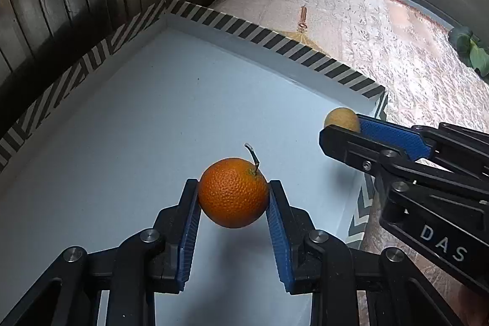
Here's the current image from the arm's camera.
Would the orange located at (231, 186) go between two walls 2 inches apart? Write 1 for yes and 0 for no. 1
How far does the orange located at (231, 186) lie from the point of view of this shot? 10.4 centimetres
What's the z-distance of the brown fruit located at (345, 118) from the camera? 14.5 centimetres
